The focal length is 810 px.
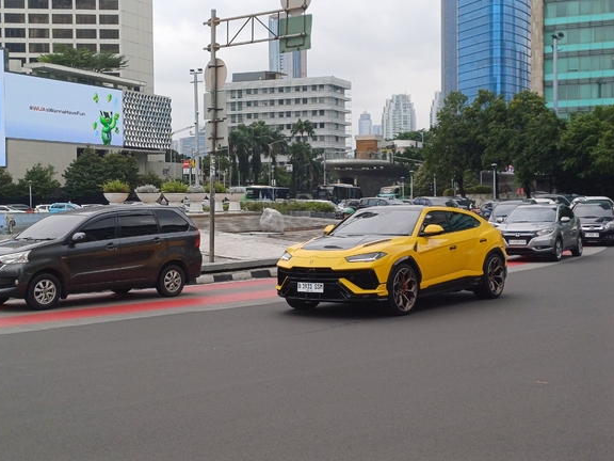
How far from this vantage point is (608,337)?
9.80 m

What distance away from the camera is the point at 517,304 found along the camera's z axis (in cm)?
1309

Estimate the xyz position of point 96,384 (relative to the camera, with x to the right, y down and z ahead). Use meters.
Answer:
(-1.92, 1.40, 7.42)

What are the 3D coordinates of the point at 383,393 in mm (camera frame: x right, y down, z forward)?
(656, 1398, 6996)

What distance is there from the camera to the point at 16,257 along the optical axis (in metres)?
13.0

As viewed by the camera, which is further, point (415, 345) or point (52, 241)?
point (52, 241)

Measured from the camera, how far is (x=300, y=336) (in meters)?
10.0

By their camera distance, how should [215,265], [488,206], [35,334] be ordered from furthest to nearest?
[488,206]
[215,265]
[35,334]

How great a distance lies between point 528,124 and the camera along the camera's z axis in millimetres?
65875

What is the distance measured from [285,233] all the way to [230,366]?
2495cm

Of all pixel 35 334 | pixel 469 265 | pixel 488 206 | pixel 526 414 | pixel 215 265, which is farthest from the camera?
pixel 488 206

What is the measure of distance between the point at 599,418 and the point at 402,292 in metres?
5.60

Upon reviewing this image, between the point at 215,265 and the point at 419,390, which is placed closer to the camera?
the point at 419,390

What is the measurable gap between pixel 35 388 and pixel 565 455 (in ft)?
15.0

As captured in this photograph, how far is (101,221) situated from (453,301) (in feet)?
20.4

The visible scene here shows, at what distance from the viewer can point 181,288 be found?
15328mm

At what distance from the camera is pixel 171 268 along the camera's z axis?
49.8 feet

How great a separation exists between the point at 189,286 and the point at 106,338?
291 inches

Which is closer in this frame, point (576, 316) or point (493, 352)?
point (493, 352)

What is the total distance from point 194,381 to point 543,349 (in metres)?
3.98

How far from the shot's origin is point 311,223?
128 feet

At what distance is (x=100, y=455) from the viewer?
5.33 meters

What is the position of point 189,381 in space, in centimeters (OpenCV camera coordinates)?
(-109, 139, 750)
